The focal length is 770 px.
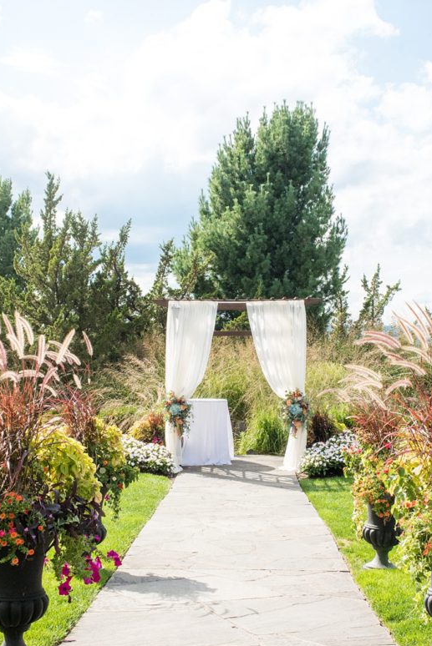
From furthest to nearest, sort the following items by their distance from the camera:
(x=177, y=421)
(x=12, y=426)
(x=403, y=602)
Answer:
(x=177, y=421), (x=403, y=602), (x=12, y=426)

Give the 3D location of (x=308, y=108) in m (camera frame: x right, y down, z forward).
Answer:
(3.01, -6.91, 25.32)

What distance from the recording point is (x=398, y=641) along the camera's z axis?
435cm

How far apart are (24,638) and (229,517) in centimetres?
424

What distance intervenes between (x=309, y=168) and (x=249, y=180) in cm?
197

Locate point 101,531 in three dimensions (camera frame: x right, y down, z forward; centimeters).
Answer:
(-64, 117, 422)

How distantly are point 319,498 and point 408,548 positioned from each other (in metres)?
5.90

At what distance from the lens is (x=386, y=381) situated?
42.2ft

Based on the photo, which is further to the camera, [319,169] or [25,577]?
[319,169]

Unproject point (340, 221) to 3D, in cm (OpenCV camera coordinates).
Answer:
(407, -330, 2525)

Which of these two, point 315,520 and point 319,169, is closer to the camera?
point 315,520

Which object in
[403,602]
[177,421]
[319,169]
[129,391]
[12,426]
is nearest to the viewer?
[12,426]

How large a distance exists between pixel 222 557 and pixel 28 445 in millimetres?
3119

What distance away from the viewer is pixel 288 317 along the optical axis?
42.3 feet

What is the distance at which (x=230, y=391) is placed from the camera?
15055mm

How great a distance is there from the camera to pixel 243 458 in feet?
44.9

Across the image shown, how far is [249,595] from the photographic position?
17.6 ft

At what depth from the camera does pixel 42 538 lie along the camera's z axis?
386 cm

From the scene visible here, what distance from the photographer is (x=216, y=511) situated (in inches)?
345

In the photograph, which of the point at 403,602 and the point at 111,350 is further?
the point at 111,350

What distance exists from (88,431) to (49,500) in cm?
141

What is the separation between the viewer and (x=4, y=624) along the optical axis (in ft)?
12.9

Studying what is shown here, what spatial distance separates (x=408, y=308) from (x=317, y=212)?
20.6 m
